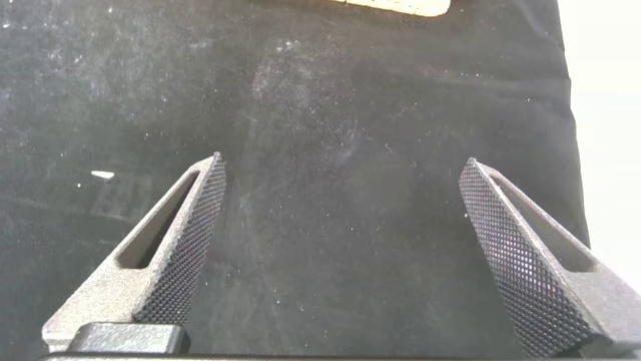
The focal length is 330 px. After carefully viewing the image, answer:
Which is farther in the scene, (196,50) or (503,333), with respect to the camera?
(196,50)

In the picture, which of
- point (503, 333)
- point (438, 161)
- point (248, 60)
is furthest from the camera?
point (248, 60)

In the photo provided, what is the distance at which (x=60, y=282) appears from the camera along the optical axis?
29.0 centimetres

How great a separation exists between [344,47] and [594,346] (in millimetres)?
367

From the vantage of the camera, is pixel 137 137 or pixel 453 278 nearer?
pixel 453 278

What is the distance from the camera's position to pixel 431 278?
298mm

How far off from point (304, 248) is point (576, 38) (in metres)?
0.414

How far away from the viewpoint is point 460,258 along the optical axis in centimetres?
30.5

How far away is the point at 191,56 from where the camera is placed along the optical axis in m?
0.371

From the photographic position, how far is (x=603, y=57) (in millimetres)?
384

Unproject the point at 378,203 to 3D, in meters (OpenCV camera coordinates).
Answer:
(0.059, 0.019, 0.321)

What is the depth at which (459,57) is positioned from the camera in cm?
37.8

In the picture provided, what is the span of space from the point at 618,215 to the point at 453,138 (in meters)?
0.176

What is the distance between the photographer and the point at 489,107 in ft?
1.171

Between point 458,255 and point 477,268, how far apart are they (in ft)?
0.067

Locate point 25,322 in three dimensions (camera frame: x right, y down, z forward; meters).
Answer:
(-0.253, 0.120, 0.279)

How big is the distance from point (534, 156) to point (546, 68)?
12.0 cm

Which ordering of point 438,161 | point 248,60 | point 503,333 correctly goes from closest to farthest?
point 503,333 → point 438,161 → point 248,60

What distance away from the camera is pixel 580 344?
7.2 cm

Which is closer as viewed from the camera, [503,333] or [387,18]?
[503,333]

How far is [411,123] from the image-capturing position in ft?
1.146

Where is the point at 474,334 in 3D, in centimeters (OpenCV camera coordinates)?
(13.7, 13.2, 28.3)

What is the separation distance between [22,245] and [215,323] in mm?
198
